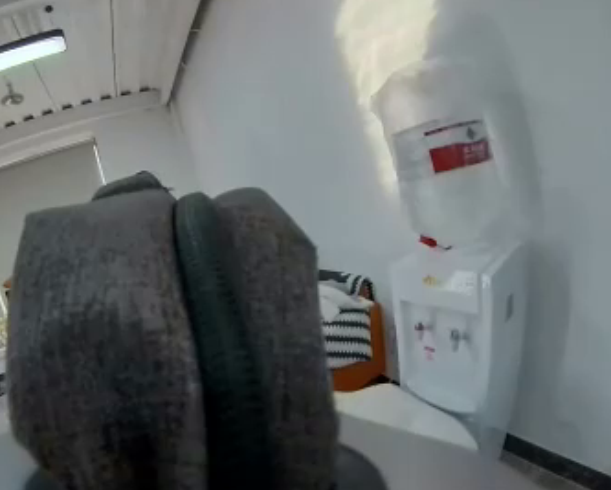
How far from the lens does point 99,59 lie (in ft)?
5.822

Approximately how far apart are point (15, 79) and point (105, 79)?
904mm

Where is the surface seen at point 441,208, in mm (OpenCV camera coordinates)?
(340, -90, 704)

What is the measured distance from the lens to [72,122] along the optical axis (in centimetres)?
221.8

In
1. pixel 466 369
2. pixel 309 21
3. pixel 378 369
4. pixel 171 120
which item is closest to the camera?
pixel 466 369

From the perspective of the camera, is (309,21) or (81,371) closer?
(81,371)

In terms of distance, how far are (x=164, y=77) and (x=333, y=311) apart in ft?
9.566

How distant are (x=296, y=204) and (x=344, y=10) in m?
1.004

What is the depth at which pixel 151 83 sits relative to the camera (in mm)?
2587

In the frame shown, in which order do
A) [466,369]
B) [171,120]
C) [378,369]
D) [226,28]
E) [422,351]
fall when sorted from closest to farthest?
[466,369] < [422,351] < [378,369] < [226,28] < [171,120]

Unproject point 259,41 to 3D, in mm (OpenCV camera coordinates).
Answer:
(-193, -1168, 1398)

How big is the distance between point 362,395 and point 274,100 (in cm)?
147.9

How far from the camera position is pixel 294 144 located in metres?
1.494

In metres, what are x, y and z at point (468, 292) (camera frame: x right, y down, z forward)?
(0.383, 0.105, 0.641)

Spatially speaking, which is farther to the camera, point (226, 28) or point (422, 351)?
point (226, 28)

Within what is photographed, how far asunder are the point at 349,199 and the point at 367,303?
0.474 m

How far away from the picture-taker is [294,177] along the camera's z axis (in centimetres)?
158.4

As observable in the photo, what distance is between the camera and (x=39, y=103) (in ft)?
5.955

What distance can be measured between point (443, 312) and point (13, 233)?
379.5 cm

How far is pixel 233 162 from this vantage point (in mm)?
2143

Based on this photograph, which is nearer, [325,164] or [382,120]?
[382,120]

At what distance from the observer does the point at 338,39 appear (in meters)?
1.037

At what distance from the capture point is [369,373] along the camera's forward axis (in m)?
1.276
